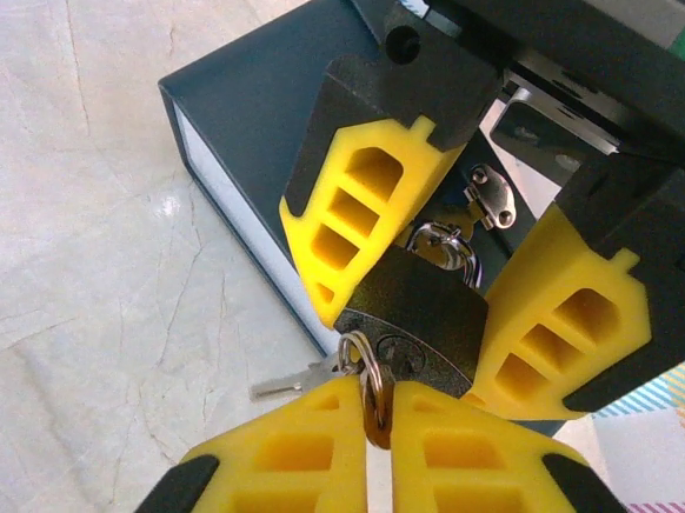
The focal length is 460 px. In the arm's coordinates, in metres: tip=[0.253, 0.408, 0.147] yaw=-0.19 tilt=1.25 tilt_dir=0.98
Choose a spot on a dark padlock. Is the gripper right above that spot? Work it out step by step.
Dark padlock: at (418, 302)
Going straight down, the gripper lands at: (104, 470)
Error right in the picture ≈ 0.003 m
Error up in the picture ≈ 0.021 m
Picture right, in the arm's axes = (cos(yaw), sin(yaw)) = (cos(-0.19), sin(-0.19)) = (0.982, -0.189)
Picture up, in the arm's axes = (-sin(yaw), cos(yaw)) = (0.189, 0.982)
Move = error right × picture right + error up × picture up = 0.003 × (0.982, -0.189) + 0.021 × (0.189, 0.982) = (0.007, 0.020) m
Target = tip + move = (0.253, 0.408) + (0.007, 0.020) = (0.260, 0.428) m
Length of the move = √(0.007² + 0.020²) = 0.021 m
Lined up (within 0.02 m)? 0.021 ≥ 0.02, so no
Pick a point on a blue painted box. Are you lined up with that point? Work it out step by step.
Blue painted box: at (253, 90)
Going straight down, the gripper lands at: (104, 470)
Error right in the picture ≈ -0.029 m (as if seen from straight overhead; perspective puts the point's pixel right of the landing spot)
Error up in the picture ≈ 0.088 m
Picture right, in the arm's axes = (cos(yaw), sin(yaw)) = (cos(-0.19), sin(-0.19)) = (0.982, -0.189)
Picture up, in the arm's axes = (-sin(yaw), cos(yaw)) = (0.189, 0.982)
Move = error right × picture right + error up × picture up = -0.029 × (0.982, -0.189) + 0.088 × (0.189, 0.982) = (-0.012, 0.092) m
Target = tip + move = (0.253, 0.408) + (-0.012, 0.092) = (0.241, 0.500) m
Length of the move = √((-0.012)² + 0.092²) = 0.093 m
Lined up (within 0.02 m)? 0.093 ≥ 0.02, so no
